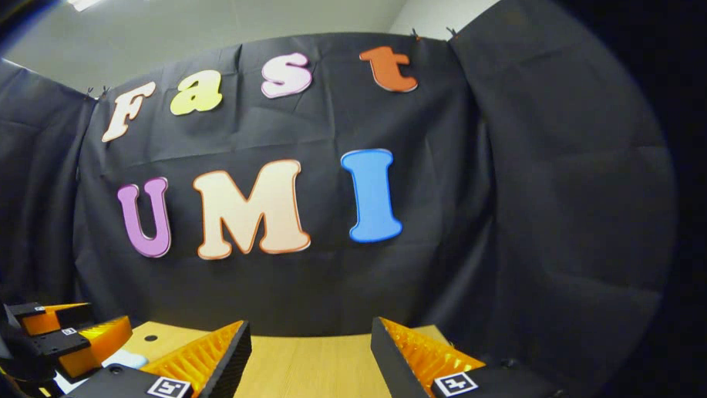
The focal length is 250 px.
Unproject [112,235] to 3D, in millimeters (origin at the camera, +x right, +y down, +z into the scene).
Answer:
(-1010, 147, 653)

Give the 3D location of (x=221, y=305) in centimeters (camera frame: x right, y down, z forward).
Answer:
(-44.9, 42.0, 69.0)

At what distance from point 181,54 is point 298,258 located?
1.409m

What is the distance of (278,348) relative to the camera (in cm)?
61.1

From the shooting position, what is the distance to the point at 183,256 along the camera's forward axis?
2.277ft

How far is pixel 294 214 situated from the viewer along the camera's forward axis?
29.46 inches

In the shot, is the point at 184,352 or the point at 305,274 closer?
the point at 184,352

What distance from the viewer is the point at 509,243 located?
75.8cm

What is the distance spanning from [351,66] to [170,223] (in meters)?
0.989

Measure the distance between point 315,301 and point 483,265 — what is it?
618mm

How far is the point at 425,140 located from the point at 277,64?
0.683 m

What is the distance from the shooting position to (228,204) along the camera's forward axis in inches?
29.09

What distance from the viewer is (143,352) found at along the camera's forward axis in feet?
1.435

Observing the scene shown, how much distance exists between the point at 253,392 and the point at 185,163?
877mm

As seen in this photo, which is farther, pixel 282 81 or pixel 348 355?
pixel 282 81

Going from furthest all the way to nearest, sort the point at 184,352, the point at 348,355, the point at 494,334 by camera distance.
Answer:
1. the point at 494,334
2. the point at 348,355
3. the point at 184,352

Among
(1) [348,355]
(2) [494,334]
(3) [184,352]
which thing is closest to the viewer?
(3) [184,352]

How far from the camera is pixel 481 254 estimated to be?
795mm

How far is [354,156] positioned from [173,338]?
1000 mm

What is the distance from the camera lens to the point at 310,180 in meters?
0.776

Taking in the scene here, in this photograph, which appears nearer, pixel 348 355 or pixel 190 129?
pixel 348 355

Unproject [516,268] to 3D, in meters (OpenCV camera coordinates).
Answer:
(0.590, 0.248, 0.700)

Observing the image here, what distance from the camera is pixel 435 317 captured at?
74.9 centimetres
